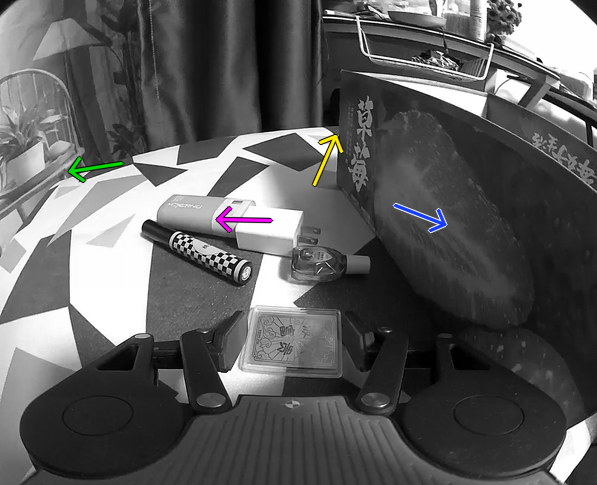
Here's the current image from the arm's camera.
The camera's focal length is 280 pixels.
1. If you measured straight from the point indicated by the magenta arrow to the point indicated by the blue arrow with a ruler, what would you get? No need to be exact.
17 cm
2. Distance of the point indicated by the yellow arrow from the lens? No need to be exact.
46 cm
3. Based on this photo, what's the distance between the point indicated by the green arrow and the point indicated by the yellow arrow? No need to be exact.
85 cm
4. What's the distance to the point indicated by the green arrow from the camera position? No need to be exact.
68 cm
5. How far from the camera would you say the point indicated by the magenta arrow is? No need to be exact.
23 cm
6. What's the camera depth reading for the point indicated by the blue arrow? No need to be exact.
15 cm
